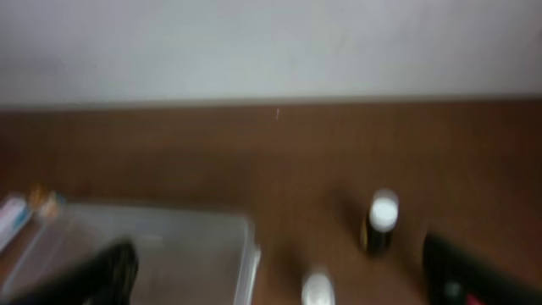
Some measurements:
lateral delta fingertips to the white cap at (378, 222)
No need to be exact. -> 13 cm right
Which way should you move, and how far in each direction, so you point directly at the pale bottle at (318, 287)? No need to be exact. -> 5 cm right, 18 cm down
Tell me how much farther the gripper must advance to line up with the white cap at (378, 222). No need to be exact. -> 19 cm
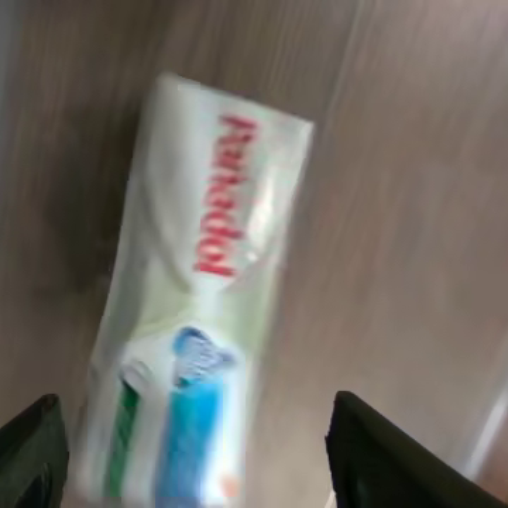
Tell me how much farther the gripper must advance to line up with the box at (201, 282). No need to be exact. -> 5 cm
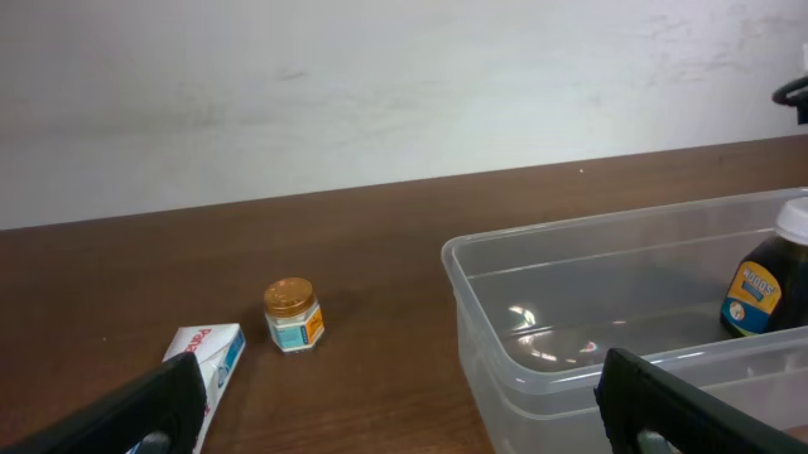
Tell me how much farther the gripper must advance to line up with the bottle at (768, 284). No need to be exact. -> 17 cm
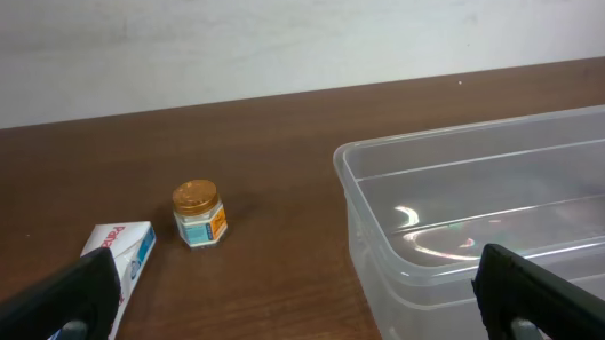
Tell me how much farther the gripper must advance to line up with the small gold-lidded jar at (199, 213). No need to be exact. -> 18 cm
